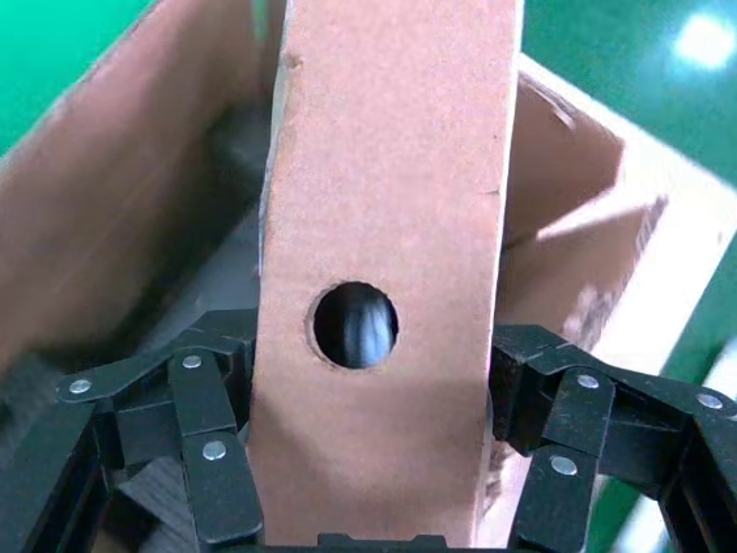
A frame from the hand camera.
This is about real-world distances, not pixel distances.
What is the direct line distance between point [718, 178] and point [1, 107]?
678 mm
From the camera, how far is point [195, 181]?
457 mm
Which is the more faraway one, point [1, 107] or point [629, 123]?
Point [629, 123]
